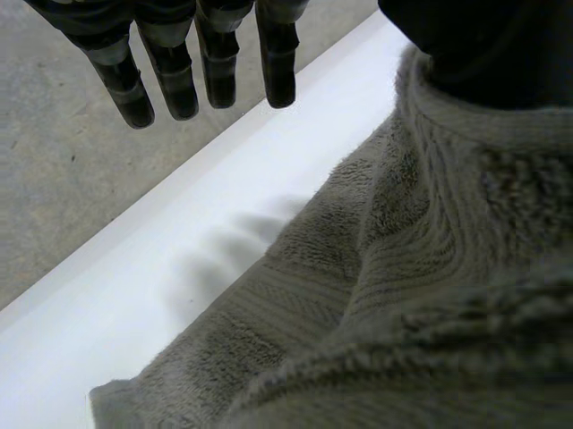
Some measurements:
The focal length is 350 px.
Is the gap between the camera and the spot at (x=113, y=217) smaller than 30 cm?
No
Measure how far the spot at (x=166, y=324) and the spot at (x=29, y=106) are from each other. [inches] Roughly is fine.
15 in
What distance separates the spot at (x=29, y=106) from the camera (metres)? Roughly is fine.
0.45 m
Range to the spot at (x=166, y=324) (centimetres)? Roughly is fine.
28 cm
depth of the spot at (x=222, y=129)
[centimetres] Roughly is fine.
61 cm
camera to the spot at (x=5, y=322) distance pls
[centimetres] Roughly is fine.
39 cm
